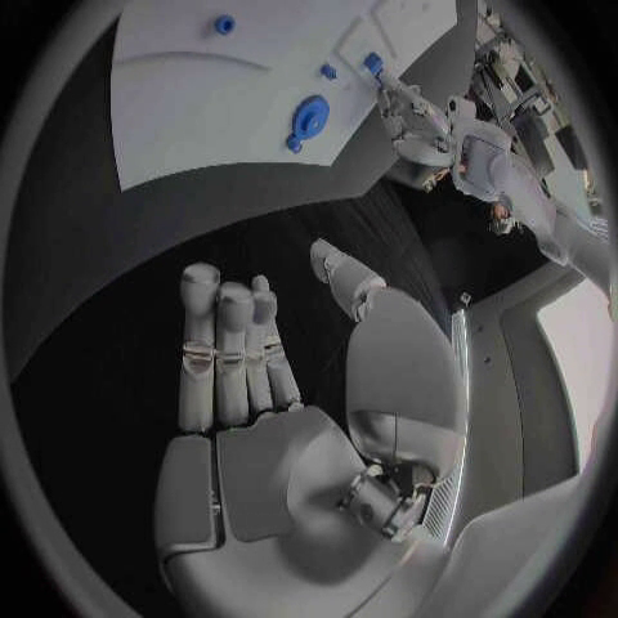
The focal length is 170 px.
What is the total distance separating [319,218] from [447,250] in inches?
47.58

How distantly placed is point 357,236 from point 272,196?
2.239 feet

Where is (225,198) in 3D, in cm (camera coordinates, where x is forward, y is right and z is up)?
(22.5, -11.6, 13.1)

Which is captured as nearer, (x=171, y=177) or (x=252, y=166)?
(x=171, y=177)

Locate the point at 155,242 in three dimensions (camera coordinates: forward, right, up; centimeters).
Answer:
(18.3, -20.7, 7.4)

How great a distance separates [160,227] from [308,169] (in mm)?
264

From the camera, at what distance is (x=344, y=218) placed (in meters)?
0.82

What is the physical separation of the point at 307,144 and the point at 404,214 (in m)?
1.23

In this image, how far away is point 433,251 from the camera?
4.111 feet

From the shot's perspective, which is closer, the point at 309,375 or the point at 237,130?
the point at 237,130

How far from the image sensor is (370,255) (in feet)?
2.99

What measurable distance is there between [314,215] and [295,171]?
0.47m

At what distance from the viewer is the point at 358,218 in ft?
2.86

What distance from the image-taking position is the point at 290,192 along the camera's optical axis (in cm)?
31.6

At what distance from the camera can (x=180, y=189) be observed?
161mm

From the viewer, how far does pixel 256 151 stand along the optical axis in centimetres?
19.1

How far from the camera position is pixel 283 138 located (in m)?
0.20

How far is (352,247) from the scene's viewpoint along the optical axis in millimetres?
837

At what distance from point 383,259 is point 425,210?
595mm

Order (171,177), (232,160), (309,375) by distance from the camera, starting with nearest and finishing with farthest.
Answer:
(171,177) < (232,160) < (309,375)

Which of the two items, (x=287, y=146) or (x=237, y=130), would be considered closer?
(x=237, y=130)

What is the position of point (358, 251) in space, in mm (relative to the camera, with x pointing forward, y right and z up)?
(861, 286, 237)

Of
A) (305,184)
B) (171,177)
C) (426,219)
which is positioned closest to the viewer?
(171,177)
